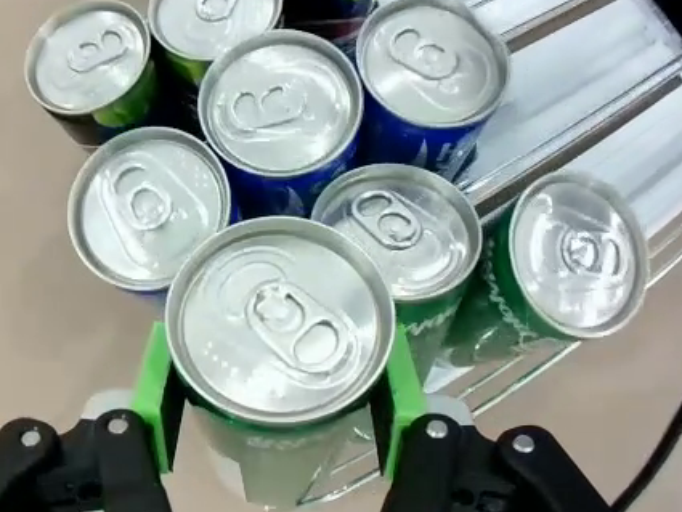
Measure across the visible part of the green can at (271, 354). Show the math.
Actual size: about 4.6 cm
Endpoints: (168, 296), (361, 405)
Size in pixels = sqrt((361 - 168)^2 + (405 - 296)^2) = 222 px
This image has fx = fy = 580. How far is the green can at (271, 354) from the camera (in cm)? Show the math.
Depth = focal length * actual size / size in pixels = 580 * 4.6 / 222 = 12.0 cm
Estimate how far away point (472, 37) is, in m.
0.184
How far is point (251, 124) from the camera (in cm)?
17.8
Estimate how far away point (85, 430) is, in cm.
10.5
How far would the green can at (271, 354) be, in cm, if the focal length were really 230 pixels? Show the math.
Depth = focal length * actual size / size in pixels = 230 * 4.6 / 222 = 4.8 cm
